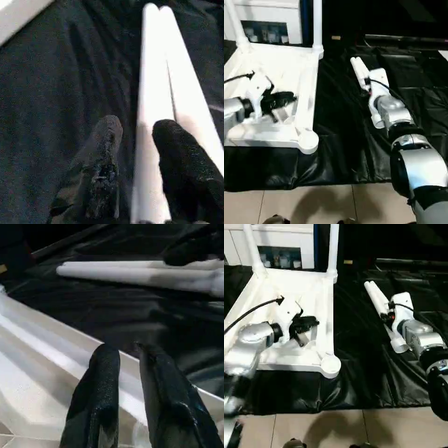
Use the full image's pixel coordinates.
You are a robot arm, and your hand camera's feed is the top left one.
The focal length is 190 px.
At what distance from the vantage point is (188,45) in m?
0.288

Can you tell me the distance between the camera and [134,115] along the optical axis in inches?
7.98

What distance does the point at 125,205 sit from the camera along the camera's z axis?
148 millimetres

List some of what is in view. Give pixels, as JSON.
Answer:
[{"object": "loose leg", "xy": [154, 94]}]

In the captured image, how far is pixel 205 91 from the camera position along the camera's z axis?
0.753 ft

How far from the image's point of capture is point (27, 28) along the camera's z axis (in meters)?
0.267
